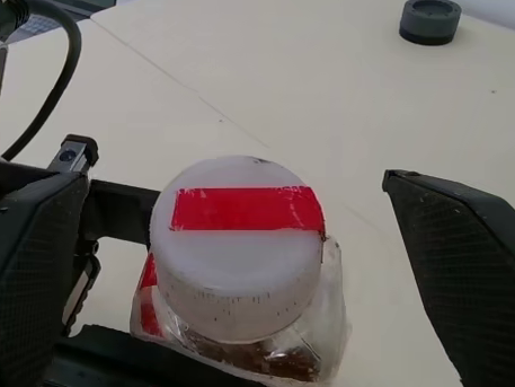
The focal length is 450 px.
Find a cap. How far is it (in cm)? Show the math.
Position in the image: (237, 239)
Endpoints: (237, 156), (237, 342)
Apparent span = 342 - 156 = 186 px
Physical span ≈ 4.3 cm
Distance from the camera = focal length × physical span / apparent span = 450 × 4.3 / 186 = 10.4 cm
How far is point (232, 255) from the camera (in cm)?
9.4
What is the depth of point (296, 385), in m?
0.11
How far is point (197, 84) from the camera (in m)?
0.49
